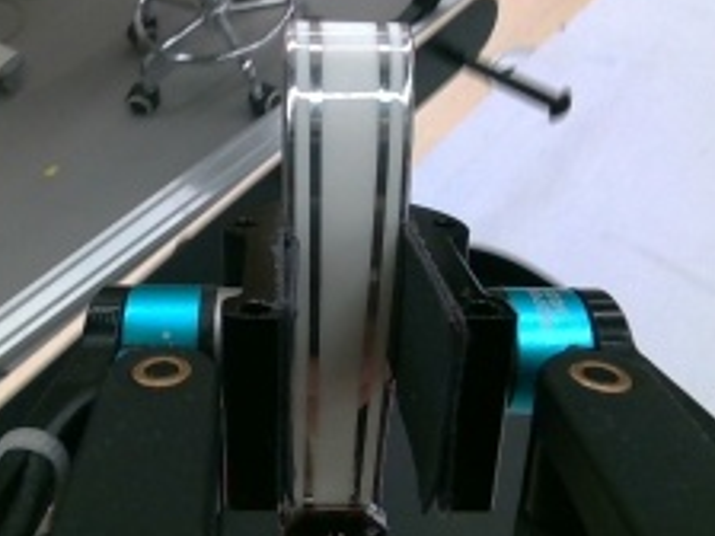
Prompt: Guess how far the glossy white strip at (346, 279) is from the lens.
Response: 9.3 cm from the camera.

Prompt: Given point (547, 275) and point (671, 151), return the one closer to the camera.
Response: Point (547, 275), it seems.

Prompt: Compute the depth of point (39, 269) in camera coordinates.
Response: Looks like 113.5 cm.

